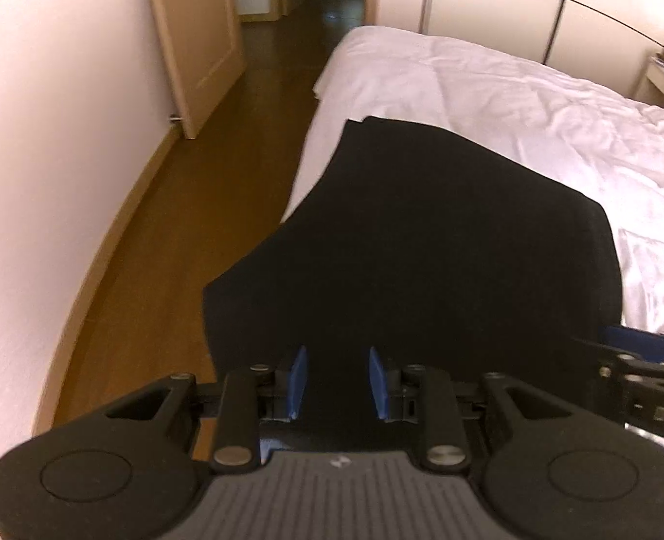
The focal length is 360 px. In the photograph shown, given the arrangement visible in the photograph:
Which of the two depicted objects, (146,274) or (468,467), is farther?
(146,274)

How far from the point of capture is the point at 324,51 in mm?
2145

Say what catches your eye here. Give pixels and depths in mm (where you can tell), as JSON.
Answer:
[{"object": "white bed", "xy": [568, 113], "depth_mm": 778}, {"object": "open wooden door", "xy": [198, 35], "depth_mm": 1331}, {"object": "brown wooden floor", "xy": [193, 206], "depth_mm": 1349}, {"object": "black garment", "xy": [422, 254]}]

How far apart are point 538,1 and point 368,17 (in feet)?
3.20

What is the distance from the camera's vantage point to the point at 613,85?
5.026ft

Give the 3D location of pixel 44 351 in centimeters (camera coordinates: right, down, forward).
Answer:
(-89.9, 25.6, 84.3)

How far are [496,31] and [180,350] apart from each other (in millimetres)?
2162

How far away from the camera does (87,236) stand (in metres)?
1.06

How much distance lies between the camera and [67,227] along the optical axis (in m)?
0.94

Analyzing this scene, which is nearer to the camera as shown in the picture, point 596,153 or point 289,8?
point 596,153

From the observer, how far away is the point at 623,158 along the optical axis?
2.302 ft

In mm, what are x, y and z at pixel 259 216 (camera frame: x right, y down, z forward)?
(-269, -196, 1318)

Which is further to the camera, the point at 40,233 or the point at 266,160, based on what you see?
the point at 266,160

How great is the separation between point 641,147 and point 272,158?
1414 mm

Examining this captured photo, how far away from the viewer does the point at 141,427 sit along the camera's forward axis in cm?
6.5

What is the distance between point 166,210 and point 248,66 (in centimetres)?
126.7

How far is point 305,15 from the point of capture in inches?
102.62

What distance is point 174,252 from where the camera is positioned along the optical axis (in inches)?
48.25
